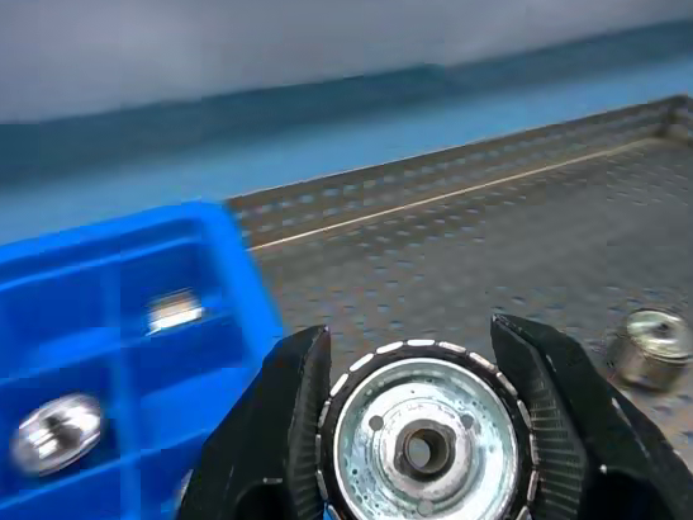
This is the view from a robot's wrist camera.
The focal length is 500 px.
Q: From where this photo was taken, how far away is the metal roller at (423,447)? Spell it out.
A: three inches
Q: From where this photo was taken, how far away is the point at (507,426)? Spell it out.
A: three inches
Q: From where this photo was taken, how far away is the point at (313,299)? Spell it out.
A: thirteen inches
